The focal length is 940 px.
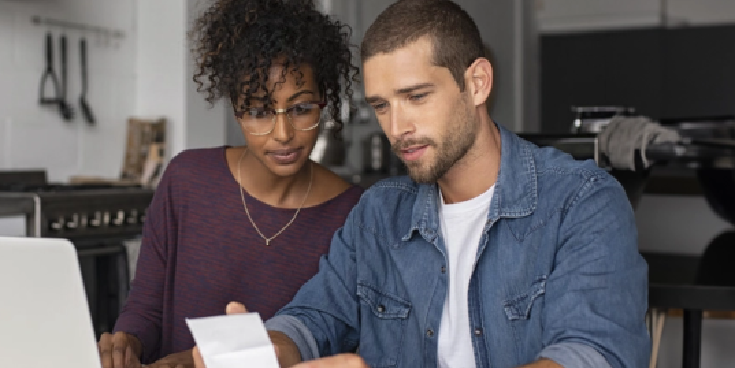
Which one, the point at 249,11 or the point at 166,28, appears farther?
the point at 166,28

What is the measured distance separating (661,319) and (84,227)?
1786 millimetres

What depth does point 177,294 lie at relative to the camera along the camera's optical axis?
1699 millimetres

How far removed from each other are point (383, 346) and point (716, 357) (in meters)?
1.99

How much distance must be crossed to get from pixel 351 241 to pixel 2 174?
7.52ft

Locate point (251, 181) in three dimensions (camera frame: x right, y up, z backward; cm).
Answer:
(-22, 1, -175)

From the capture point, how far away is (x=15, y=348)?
958mm

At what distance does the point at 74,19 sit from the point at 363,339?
272 cm

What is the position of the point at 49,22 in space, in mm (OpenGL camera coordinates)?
(-1214, 617, -3623)

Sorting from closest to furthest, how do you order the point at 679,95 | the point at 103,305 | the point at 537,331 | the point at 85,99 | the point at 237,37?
1. the point at 537,331
2. the point at 237,37
3. the point at 103,305
4. the point at 85,99
5. the point at 679,95

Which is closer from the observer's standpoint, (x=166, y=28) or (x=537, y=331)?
(x=537, y=331)

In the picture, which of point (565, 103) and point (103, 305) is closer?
point (103, 305)

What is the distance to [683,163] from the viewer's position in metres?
2.51

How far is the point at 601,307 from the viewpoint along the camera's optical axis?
3.77 ft

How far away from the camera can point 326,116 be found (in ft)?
5.98

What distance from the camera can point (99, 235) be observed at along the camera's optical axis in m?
3.10

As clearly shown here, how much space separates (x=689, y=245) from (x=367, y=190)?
1437mm

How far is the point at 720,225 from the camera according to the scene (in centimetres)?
305

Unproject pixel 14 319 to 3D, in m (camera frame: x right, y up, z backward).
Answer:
(-0.35, -0.14, -0.94)

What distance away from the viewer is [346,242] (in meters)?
1.49

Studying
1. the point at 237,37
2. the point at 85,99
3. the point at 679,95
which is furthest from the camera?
the point at 679,95

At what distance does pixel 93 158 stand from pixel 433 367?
9.07 feet

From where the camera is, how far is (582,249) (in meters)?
1.21
